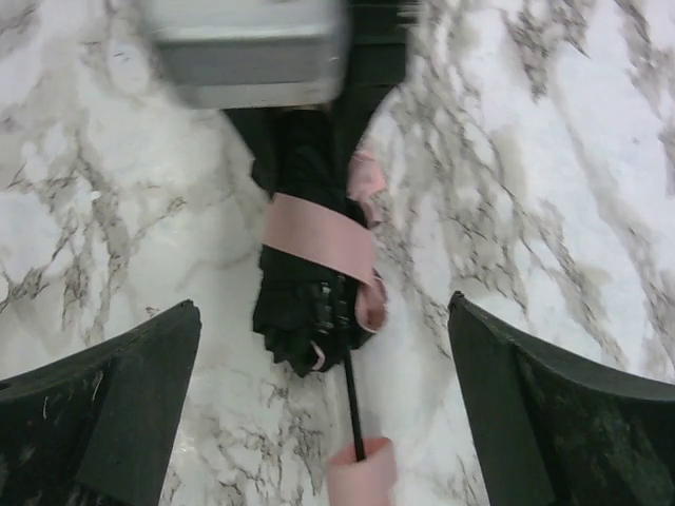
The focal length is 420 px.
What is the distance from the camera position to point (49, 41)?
0.269 meters

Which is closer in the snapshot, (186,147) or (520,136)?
(186,147)

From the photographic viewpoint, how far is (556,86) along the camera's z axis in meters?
0.302

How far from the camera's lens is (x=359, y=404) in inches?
10.43

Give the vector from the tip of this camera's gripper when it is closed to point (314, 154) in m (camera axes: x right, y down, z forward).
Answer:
(-0.008, -0.075, 0.078)

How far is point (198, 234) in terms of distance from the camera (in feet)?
0.872

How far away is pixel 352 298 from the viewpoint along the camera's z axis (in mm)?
228

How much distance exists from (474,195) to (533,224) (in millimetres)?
47

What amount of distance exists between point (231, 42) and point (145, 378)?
0.084m

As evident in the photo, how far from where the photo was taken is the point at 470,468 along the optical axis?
0.878ft

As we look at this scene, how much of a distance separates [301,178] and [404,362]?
0.136 metres

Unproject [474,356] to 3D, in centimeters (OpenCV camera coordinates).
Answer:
(4.0, 3.0, 12.3)

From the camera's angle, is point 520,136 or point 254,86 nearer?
point 254,86

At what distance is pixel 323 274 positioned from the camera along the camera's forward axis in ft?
0.718

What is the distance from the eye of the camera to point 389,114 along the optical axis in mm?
287

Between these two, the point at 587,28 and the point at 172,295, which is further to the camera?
the point at 587,28

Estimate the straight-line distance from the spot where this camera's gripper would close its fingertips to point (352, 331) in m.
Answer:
0.089

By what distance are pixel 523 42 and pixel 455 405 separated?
0.265 meters

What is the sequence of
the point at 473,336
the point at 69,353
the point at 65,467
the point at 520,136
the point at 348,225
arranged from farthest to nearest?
the point at 520,136, the point at 69,353, the point at 348,225, the point at 473,336, the point at 65,467

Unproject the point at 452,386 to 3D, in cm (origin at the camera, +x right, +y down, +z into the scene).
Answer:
(7.4, 8.6, 27.2)

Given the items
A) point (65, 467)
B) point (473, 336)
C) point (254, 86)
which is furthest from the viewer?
point (473, 336)

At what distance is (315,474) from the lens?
0.843ft

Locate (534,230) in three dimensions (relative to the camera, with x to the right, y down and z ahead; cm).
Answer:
(13.6, -1.8, 28.9)

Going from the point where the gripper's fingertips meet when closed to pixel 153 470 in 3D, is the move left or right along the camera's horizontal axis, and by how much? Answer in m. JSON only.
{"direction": "left", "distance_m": 0.045}

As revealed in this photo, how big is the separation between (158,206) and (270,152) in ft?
0.341

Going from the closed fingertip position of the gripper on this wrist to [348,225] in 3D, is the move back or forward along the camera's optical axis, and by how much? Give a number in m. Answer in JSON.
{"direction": "forward", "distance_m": 0.078}

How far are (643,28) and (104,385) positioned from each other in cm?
41.5
